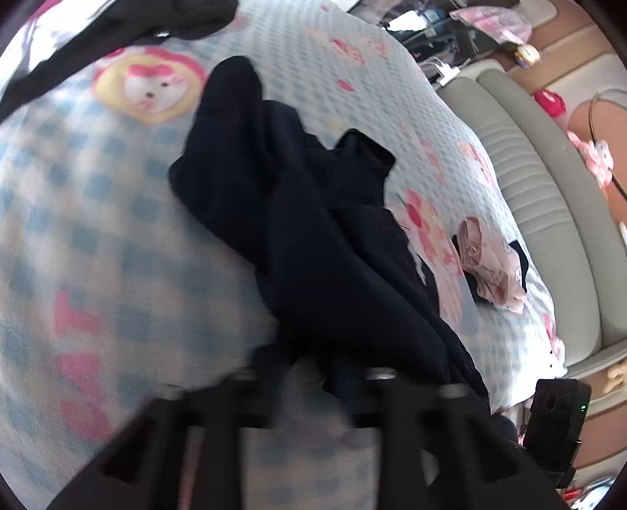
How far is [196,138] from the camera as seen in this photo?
0.368 ft

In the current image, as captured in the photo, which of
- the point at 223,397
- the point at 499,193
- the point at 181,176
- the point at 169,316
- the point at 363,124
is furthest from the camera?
the point at 499,193

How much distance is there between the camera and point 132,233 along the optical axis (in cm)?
9.1

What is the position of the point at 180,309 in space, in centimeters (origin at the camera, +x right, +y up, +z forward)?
(-5.7, -2.3, 9.4)

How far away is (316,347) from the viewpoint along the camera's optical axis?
0.11 meters

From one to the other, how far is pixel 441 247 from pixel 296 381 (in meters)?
0.26

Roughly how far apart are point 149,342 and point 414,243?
0.24 meters

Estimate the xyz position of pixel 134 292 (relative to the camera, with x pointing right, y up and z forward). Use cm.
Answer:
(-7.4, -1.5, 8.3)

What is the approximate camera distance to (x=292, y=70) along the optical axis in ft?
0.85

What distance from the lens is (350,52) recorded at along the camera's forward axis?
19.61 inches

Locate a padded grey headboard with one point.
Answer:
(547, 205)

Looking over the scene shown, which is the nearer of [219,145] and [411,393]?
[411,393]

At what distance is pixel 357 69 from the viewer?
0.45 metres

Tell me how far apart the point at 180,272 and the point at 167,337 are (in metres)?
0.03

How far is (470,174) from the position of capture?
0.53 metres

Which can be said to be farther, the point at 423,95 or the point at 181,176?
the point at 423,95

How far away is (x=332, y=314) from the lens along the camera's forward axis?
9.9 cm

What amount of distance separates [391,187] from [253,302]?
0.21 metres

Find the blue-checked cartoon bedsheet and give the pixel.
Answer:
[92,220]

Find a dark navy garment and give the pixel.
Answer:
(297, 220)
